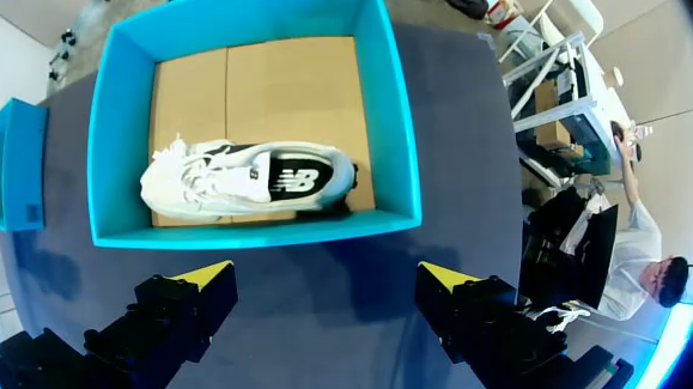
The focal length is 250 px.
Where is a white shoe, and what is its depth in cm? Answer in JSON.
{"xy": [249, 177], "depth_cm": 25.2}
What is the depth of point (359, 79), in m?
0.374
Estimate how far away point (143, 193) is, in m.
0.276
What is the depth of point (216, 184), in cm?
25.6
